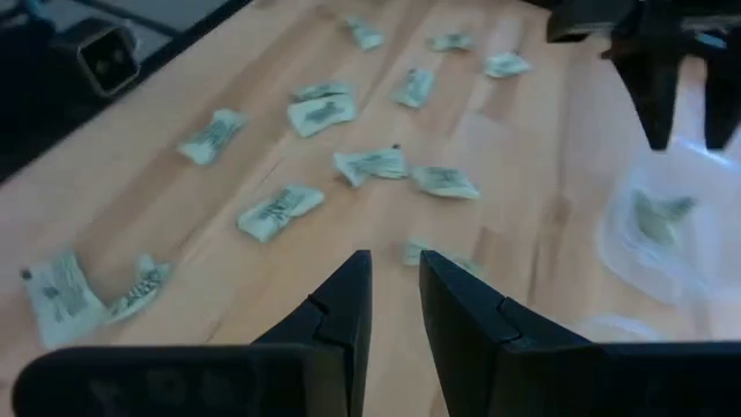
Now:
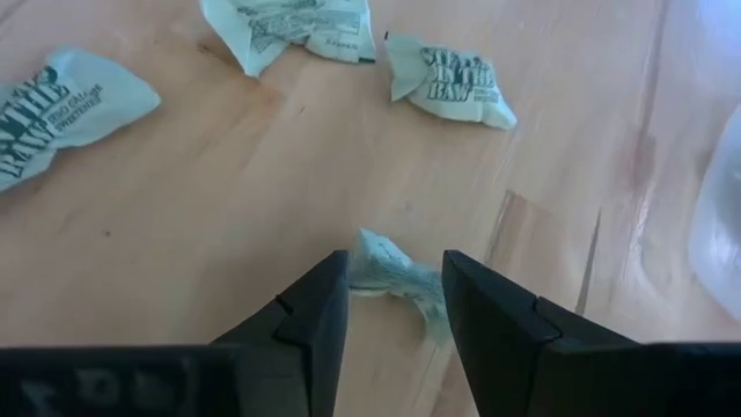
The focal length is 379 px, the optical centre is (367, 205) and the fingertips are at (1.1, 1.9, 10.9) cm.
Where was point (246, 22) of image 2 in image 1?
[352, 167]
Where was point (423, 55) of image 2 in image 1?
[428, 170]
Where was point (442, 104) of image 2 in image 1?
[438, 189]
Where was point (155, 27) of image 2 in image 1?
[318, 172]
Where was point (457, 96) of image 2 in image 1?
[446, 185]
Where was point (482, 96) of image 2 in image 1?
[458, 184]
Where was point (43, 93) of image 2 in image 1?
[288, 197]
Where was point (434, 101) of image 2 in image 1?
[435, 188]
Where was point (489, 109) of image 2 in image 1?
[462, 190]
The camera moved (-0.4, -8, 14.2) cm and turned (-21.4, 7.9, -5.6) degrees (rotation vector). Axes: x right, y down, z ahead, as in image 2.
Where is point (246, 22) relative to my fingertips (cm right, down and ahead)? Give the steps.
Same point in image 1: (352, 167)
Lens distortion: small
With the camera's turn undone = (352, 167) rotated by (21.4, -7.9, 5.6) degrees = (305, 5)
Disparity in x = 305 - 246 = 59 px
Pixels from centre = 305 - 367 = -62 px
Depth = (focal length * move right - pixels from centre * move ahead) / disparity = (379 * (-0.4) - (-62) * 14.2) / 59 = (-151.6 - (-880.4)) / 59 = 728.8 / 59 = 12.4 cm
Right of the camera = (x - centre x) * depth / focal length = (246 - 367) * 12.4 / 379 = -4.0 cm
Down from the camera = (y - centre y) * depth / focal length = (22 - 205) * 12.4 / 379 = -6.0 cm
Offset = (right, down, depth) - fingertips = (-4.0, -6.0, 12.4) - (1.1, 1.9, 10.9) = (-5.1, -7.9, 1.5) cm
Between the fingers? no
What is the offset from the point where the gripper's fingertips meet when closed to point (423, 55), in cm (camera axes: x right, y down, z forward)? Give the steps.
Same point in image 1: (428, 170)
Lens distortion: small
With the camera's turn undone = (428, 170) rotated by (21.4, -7.9, 5.6) degrees = (389, 21)
Disparity in x = 389 - 423 = -34 px
Pixels from centre = 389 - 367 = 22 px
Depth = (focal length * move right - pixels from centre * move ahead) / disparity = (379 * (-0.4) - 22 * 14.2) / (-34) = (-151.6 - 312.4) / (-34) = -464 / (-34) = 13.6 cm
Right of the camera = (x - centre x) * depth / focal length = (423 - 367) * 13.6 / 379 = 2.0 cm
Down from the camera = (y - centre y) * depth / focal length = (55 - 205) * 13.6 / 379 = -5.4 cm
Offset = (right, down, depth) - fingertips = (2.0, -5.4, 13.6) - (1.1, 1.9, 10.9) = (0.9, -7.3, 2.7) cm
Between the fingers? no
